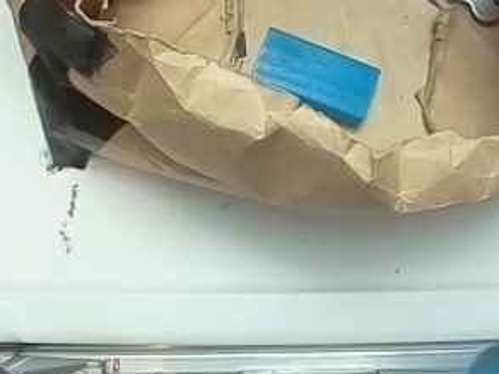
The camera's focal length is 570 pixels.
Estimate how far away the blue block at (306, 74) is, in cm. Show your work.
Physical span ≈ 6.3 cm
Edge pixels: (259, 56), (373, 101)
Span in pixels = √((373 − 259)² + (101 − 56)²) = 123 px
Distance = focal length × physical span / span in pixels = 570 × 6.3 / 123 = 29.2 cm
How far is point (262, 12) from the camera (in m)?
0.303
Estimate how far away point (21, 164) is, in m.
0.294
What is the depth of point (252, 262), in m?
0.289
